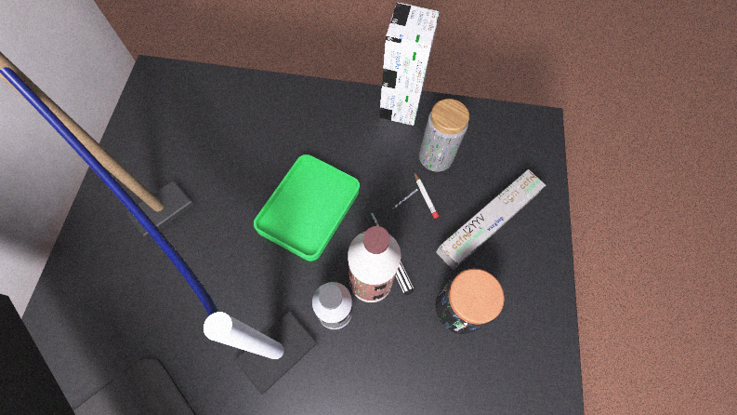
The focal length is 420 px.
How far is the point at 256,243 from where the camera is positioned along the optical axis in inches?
27.14

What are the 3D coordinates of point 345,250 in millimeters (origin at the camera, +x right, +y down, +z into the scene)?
(-38, 72, 688)

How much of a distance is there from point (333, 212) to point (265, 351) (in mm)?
272

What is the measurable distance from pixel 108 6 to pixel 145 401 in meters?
1.907

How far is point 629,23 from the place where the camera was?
191.8cm

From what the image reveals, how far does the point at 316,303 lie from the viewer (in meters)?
0.559

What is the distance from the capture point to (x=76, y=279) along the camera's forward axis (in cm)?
65.9

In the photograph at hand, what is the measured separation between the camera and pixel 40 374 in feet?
1.654

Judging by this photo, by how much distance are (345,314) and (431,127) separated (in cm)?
31.2

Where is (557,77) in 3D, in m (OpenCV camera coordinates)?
(0.817, -0.561, 1.779)

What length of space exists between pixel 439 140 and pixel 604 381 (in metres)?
1.121

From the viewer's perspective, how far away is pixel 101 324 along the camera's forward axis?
0.634 meters

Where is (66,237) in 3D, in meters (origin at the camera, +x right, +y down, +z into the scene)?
(-0.487, 0.049, 0.686)

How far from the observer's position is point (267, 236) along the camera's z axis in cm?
68.0

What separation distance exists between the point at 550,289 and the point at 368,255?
35.4 centimetres

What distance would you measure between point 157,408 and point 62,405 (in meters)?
0.116

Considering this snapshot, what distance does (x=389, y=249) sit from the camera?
503mm

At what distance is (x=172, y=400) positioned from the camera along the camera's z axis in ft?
1.923
